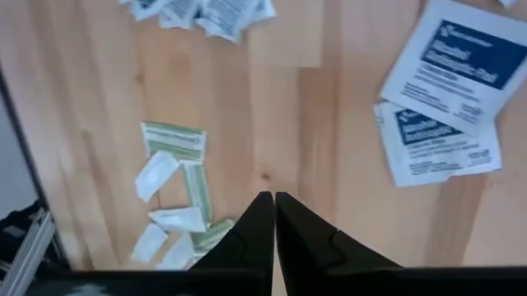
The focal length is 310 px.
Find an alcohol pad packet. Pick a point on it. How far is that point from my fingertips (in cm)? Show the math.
Where the fingertips would meet: pixel (279, 209), depth: about 10.9 cm
Alcohol pad packet: pixel (472, 54), depth: about 13.6 cm
Ahead = object depth - fingertip depth = 13.6 - 10.9 = 2.7 cm
Right of the fingertips: about 9.0 cm
Down from the fingertips: about -6.5 cm
Total distance = sqrt(ahead^2 + right^2 + down^2) = sqrt(2.7^2 + 9.0^2 + (-6.5)^2) = 11.4 cm
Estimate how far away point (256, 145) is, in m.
0.21
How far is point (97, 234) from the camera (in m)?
0.34
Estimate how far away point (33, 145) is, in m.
0.33
